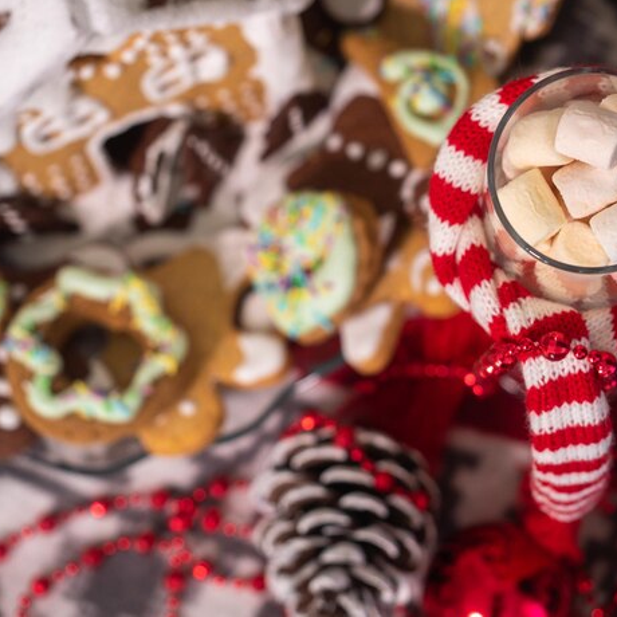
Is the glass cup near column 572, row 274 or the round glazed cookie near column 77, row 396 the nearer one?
the glass cup

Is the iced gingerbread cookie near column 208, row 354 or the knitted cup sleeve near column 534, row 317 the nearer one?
the knitted cup sleeve

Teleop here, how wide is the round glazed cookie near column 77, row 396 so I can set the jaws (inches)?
3.1in

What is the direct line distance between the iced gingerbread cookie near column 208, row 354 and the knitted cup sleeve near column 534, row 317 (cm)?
21.3cm

